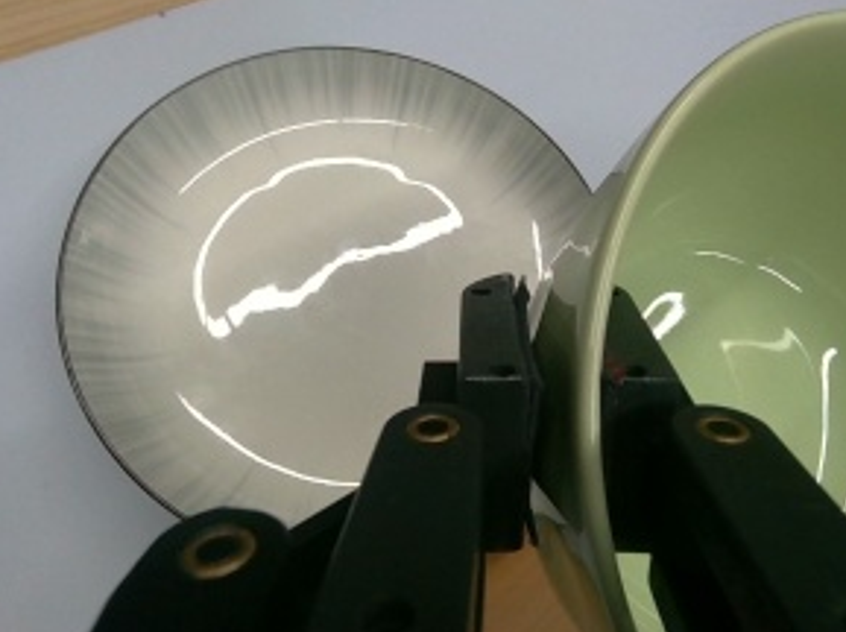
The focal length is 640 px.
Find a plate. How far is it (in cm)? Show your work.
Location: (329, 185)
Opposite edges: (112, 450), (451, 74)
Size in pixels = √((451 - 112)² + (450 - 74)²) = 506 px
True size ≈ 17.4 cm
Distance = focal length × true size / size in pixels = 640 × 17.4 / 506 = 22.0 cm
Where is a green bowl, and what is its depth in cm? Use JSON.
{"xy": [841, 226], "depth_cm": 16.2}
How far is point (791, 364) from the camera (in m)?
0.17
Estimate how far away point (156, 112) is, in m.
0.21
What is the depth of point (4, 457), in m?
0.19
